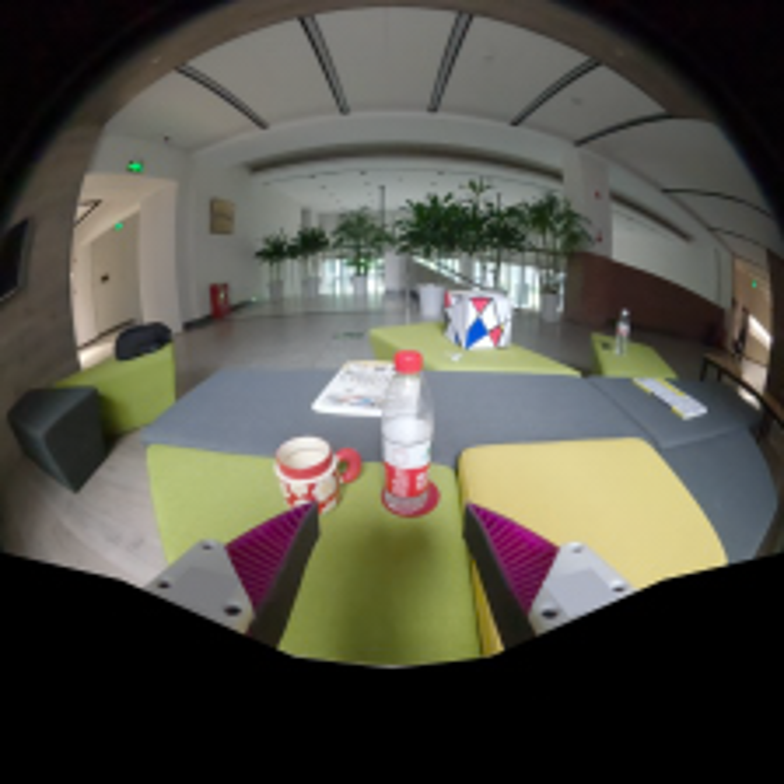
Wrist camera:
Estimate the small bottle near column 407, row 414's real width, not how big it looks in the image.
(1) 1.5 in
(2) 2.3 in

(2) 2.3 in

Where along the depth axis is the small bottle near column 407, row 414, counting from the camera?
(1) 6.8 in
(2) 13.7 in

(2) 13.7 in

